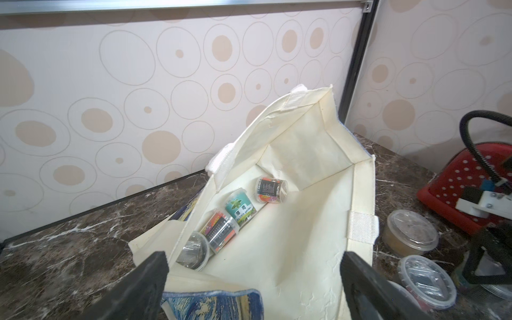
The orange-and-black jar at x=220, y=231 within 51 centimetres of the fingers' ends?
1. No
2. Yes
2
The dark jar at x=271, y=190 within 10 centimetres of the fingers' ends?
1. No
2. Yes
1
The green jar at x=241, y=207 within 20 centimetres of the fingers' ends?
1. Yes
2. No
2
